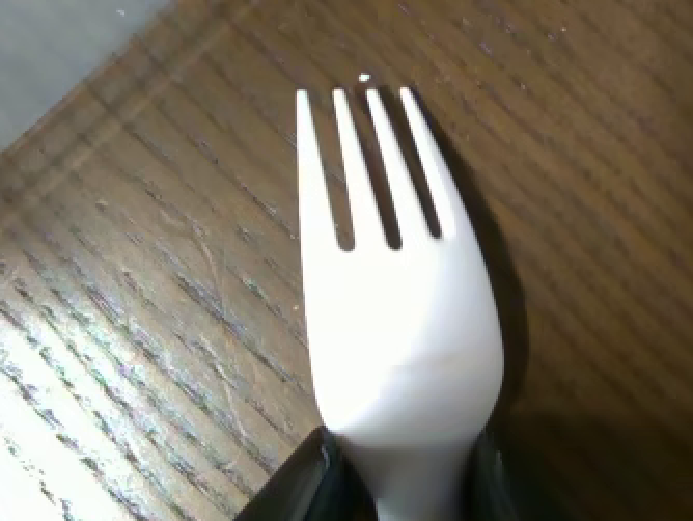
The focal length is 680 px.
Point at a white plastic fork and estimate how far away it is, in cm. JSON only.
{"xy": [399, 302], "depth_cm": 9.7}
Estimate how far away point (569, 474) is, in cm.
9.8
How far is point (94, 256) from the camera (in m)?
0.100
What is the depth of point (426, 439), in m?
0.095
